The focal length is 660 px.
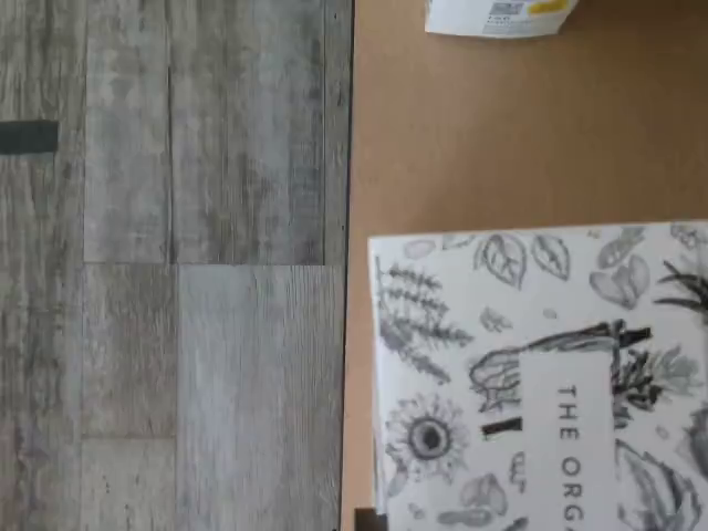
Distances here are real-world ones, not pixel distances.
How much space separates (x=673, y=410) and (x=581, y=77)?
22.1 centimetres

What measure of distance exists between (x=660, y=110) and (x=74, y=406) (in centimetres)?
33.5

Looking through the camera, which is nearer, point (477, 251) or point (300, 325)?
point (477, 251)

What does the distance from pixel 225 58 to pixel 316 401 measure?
0.199 m

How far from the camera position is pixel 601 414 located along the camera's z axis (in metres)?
0.110

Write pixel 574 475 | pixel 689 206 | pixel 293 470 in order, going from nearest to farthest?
pixel 574 475
pixel 689 206
pixel 293 470

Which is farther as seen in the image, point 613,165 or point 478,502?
point 613,165

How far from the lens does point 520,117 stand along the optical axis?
11.66 inches

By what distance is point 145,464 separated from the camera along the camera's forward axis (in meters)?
0.373

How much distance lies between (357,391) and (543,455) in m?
0.190

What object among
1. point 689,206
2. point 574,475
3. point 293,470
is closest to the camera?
point 574,475

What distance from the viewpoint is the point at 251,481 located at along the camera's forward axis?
1.219ft

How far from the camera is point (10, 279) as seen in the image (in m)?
0.377

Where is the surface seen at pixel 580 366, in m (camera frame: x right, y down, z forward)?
(0.036, 0.015, 0.111)

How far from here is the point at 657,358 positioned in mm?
110

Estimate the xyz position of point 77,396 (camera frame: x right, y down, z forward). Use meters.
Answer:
(-0.159, 0.066, 0.374)

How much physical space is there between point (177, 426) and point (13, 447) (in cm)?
9.2

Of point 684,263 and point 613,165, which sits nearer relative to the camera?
point 684,263

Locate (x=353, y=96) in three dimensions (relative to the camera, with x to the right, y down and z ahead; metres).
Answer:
(-0.005, -0.082, 0.302)

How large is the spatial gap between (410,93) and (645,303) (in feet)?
0.681

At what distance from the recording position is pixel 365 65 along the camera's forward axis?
0.300 metres

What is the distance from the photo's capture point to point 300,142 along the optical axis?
37.5cm

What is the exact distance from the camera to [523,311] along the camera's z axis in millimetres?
113
